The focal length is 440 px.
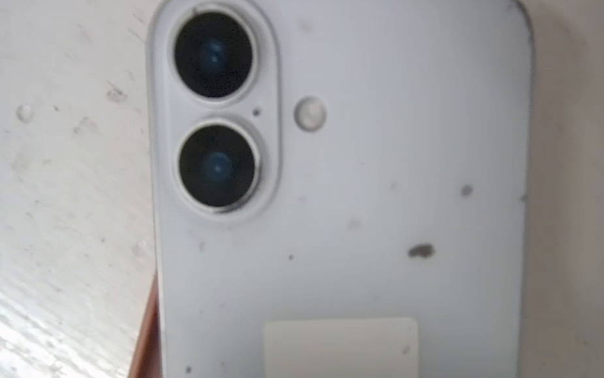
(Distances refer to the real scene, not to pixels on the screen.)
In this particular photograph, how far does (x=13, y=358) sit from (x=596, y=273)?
0.539 feet

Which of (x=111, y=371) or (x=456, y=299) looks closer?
(x=456, y=299)

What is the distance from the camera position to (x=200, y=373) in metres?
0.083

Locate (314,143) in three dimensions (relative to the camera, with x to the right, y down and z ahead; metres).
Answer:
(0.003, -0.007, 0.083)

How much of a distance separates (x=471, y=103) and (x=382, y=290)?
0.036m

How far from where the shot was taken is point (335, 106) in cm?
8.3

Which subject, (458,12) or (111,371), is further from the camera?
(111,371)

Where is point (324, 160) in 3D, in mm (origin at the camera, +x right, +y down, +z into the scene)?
(5, -4, 82)

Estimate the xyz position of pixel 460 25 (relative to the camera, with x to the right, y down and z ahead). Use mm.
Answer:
(29, -27, 82)

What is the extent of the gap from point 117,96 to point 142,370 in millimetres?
66

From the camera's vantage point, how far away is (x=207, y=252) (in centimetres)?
8.3

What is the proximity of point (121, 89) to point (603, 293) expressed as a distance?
14.5cm

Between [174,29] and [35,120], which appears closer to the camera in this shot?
[174,29]

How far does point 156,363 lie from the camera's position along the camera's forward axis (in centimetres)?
11.6

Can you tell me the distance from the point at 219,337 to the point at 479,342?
1.97 inches

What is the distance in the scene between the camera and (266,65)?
0.083m

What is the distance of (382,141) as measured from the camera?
82 mm

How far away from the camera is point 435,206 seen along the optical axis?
0.081 metres

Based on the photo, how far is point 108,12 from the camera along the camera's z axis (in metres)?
0.116

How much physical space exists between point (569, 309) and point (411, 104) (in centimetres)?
8.8

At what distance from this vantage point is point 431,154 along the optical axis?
0.267 ft
